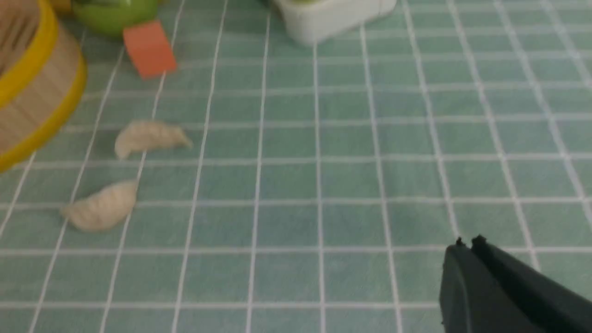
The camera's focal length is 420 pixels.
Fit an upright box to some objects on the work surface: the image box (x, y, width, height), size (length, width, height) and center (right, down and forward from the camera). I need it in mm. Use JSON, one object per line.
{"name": "beige shell-shaped object", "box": [61, 180, 77, 52], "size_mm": [53, 26, 24], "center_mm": [-140, 32, 314]}
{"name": "beige shell-shaped object", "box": [115, 121, 77, 39], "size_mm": [59, 16, 25], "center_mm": [-118, -22, 348]}

